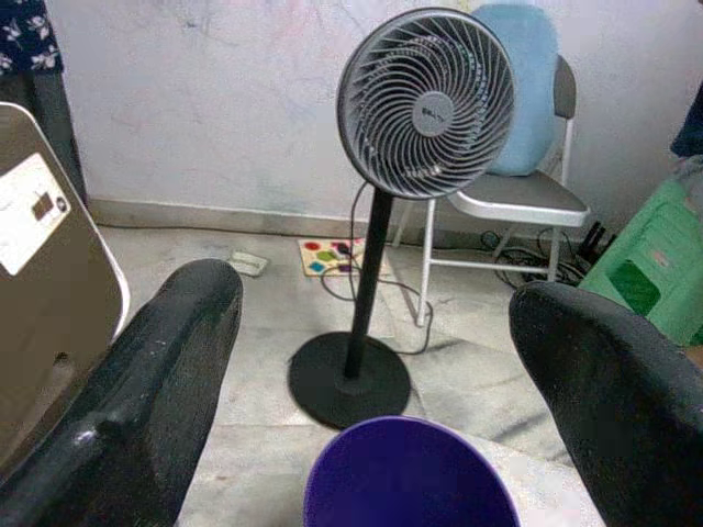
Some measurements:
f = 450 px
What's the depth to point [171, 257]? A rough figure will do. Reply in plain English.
1308 millimetres from the camera.
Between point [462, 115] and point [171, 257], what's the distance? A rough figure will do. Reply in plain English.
979 millimetres
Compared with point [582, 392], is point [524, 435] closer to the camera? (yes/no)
no
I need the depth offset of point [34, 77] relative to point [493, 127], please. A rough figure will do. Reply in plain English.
421 millimetres more distance.
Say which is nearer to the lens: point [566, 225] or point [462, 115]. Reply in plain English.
It's point [462, 115].
